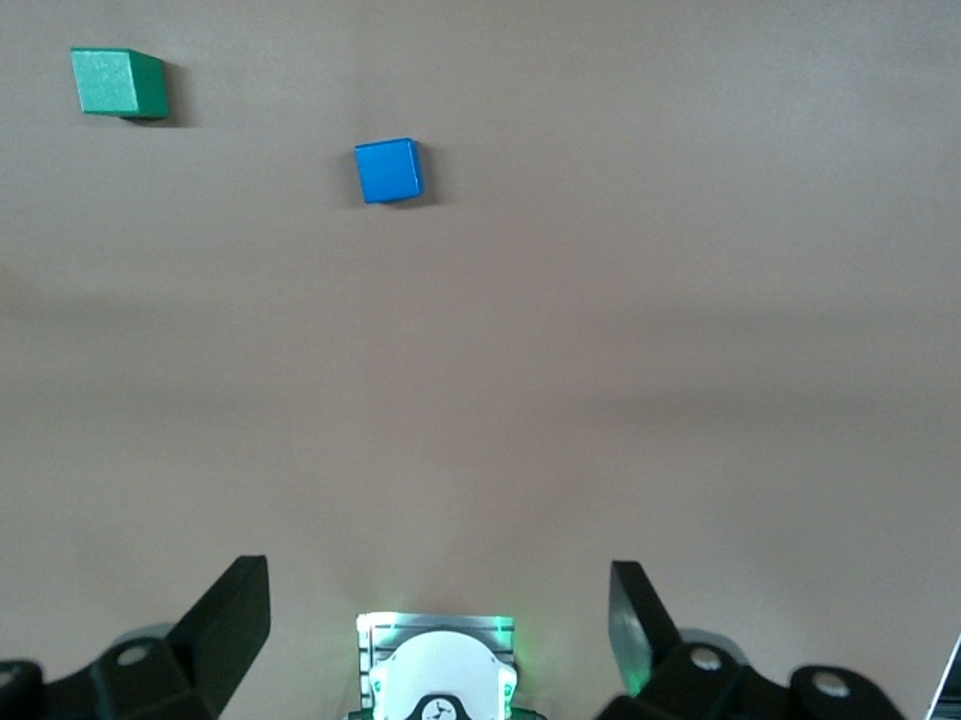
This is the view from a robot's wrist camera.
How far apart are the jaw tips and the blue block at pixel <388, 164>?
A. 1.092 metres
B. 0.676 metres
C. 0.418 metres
C. 0.418 metres
